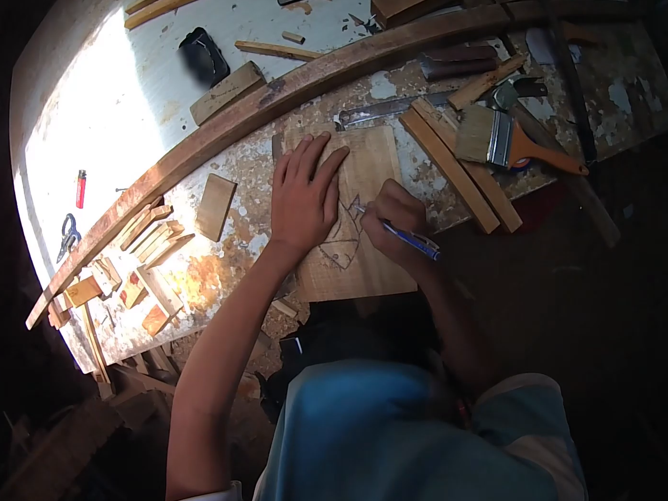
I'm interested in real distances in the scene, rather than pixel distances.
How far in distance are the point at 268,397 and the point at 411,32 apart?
556mm

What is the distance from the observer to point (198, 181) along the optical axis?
1.373 ft

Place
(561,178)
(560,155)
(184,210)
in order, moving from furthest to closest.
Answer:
(184,210) > (561,178) > (560,155)

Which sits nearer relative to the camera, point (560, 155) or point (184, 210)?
point (560, 155)

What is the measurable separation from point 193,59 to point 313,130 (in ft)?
0.88

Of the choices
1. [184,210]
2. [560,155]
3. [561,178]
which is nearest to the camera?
[560,155]

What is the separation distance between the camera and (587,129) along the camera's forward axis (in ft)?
0.98

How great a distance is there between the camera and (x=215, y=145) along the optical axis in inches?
14.37

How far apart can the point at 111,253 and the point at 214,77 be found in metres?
0.41

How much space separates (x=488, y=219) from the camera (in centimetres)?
34.9

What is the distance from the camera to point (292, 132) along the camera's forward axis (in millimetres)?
360

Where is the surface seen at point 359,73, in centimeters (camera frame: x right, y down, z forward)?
(2.9, -23.1, 33.3)

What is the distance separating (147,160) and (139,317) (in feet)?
1.06

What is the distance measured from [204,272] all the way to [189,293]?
0.06 m

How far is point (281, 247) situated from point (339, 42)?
0.30 metres

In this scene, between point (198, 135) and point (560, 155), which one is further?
point (198, 135)

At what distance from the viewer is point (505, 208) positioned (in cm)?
33.7

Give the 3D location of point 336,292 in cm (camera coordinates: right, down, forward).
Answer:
(0.3, 5.7, 40.0)

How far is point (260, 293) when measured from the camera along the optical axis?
11.72 inches

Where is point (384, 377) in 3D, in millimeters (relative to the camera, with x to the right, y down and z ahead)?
(60, 160, 341)

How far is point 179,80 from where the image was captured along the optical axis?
38.5cm

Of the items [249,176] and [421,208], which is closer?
[421,208]

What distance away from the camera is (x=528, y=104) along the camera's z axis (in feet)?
1.05
